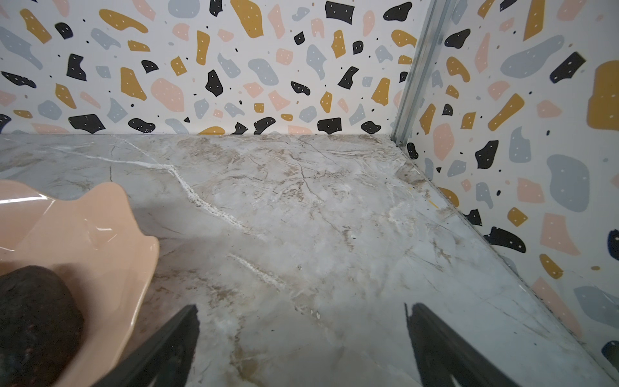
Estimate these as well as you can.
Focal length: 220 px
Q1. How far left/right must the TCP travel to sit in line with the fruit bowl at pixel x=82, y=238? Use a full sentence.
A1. In the left-right direction, the fruit bowl at pixel x=82, y=238 is displaced from the claw by 0.200 m to the left.

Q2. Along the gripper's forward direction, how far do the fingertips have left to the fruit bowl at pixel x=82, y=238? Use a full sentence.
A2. Looking down the gripper's axis, the fingertips are behind the fruit bowl at pixel x=82, y=238 by 0.092 m.

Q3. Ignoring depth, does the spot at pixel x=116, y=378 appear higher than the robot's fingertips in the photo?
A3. No.

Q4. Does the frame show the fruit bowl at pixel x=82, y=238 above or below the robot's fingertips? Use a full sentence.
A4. The fruit bowl at pixel x=82, y=238 appears above the robot's fingertips in the frame.

